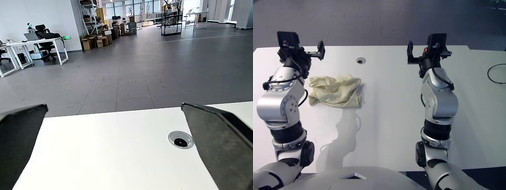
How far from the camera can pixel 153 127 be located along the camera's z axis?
416mm

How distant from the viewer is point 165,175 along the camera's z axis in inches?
11.32

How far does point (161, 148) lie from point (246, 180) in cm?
32.5

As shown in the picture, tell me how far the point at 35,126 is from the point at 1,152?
0.094ft

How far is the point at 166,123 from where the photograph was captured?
1.387 ft

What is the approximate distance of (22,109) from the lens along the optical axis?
3.09 inches

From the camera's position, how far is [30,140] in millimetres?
80

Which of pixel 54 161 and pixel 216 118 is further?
pixel 54 161

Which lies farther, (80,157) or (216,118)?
(80,157)

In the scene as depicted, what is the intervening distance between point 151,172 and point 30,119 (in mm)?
288

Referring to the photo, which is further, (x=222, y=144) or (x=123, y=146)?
(x=123, y=146)

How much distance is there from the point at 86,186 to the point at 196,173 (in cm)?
23.6

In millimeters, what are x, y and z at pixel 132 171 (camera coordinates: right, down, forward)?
(15, 173, 303)

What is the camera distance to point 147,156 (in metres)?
0.332

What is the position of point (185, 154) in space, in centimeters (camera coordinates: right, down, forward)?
(14.3, 14.3, 32.7)

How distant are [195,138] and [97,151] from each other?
1.081 ft

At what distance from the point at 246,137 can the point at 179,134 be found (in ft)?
1.178

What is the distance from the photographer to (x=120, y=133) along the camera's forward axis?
407 millimetres

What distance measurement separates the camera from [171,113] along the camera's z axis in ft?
1.513

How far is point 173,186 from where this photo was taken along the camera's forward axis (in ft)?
0.872

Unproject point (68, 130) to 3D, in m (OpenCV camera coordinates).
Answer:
(-0.190, 0.115, 0.447)
